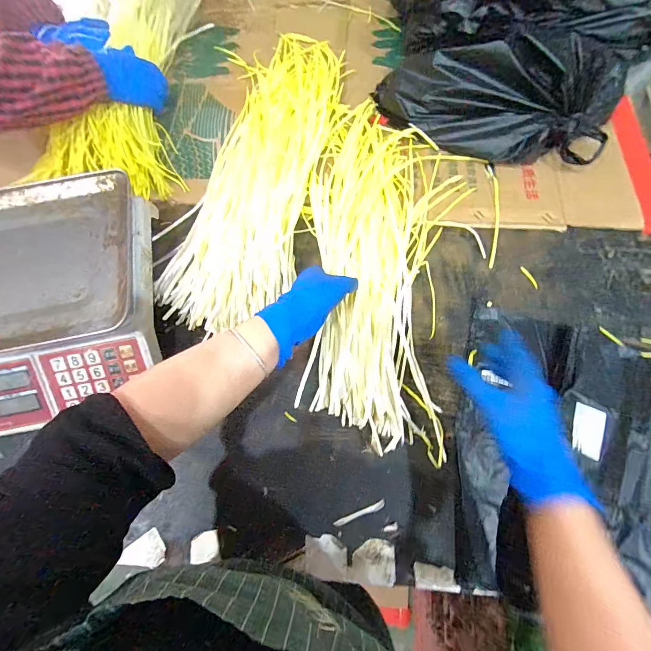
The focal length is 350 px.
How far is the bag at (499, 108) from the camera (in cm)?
56.5
